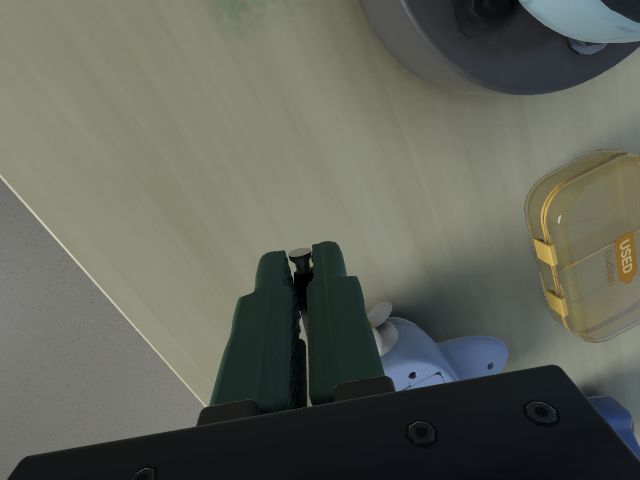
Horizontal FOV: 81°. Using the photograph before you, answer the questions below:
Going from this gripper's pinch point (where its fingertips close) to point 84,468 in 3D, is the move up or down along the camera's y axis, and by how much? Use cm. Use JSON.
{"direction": "down", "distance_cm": 2.3}

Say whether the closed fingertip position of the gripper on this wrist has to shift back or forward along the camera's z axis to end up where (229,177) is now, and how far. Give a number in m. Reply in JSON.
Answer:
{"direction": "forward", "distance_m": 0.052}

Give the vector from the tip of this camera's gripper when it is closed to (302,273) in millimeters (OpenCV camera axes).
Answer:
(-1, -2, -5)

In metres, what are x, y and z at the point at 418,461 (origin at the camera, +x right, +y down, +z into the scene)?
(0.014, 0.031, 0.052)

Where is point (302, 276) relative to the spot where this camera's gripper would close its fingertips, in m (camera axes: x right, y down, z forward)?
(-0.001, -0.001, -0.006)

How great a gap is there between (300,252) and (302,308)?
24mm

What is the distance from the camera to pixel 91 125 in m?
0.183

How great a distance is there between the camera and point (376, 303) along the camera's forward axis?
0.832ft

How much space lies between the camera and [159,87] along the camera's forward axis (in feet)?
0.598

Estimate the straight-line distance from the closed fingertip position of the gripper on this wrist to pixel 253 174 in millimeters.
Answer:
80

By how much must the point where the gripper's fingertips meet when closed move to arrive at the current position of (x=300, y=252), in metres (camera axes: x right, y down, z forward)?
(-0.002, -0.010, -0.006)

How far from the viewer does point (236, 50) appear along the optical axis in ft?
0.599

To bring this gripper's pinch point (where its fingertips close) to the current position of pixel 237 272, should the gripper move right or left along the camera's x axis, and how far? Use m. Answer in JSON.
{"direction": "left", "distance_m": 0.044}

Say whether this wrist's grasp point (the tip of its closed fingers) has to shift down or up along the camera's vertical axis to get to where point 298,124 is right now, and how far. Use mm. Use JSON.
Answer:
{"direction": "up", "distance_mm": 77}

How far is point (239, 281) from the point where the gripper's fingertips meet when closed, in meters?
0.088

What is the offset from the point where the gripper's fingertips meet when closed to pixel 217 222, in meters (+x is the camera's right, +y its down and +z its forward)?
(-0.052, -0.025, 0.060)

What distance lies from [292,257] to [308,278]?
0.035ft

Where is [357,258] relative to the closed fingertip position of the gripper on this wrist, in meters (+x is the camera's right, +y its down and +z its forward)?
(0.030, -0.003, 0.085)

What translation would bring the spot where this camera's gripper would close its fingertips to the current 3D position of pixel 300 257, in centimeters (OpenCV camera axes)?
(-0.2, -0.8, -0.9)
